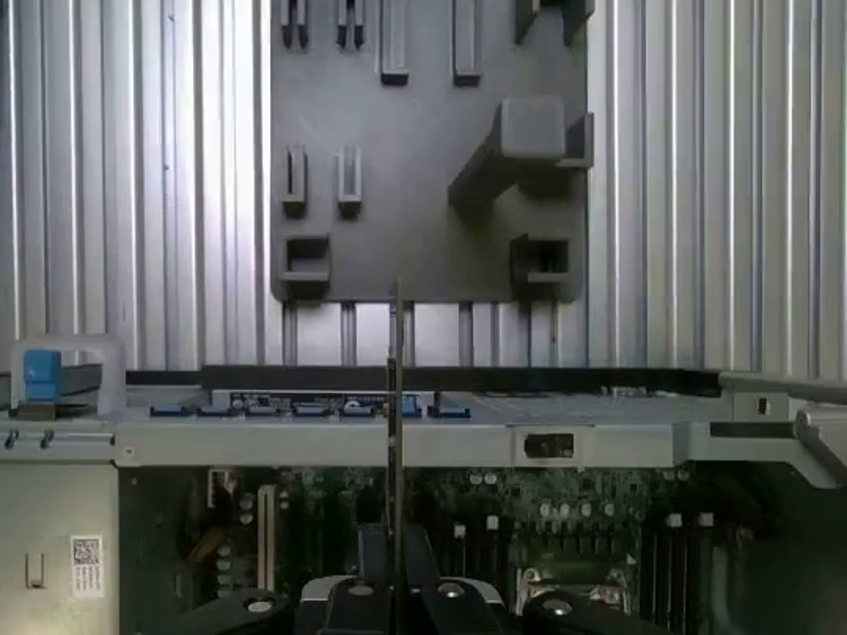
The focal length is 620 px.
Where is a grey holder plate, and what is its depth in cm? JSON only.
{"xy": [410, 71], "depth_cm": 40.2}
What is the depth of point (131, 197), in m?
0.408
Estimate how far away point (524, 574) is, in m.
0.397
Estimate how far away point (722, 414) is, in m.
0.285
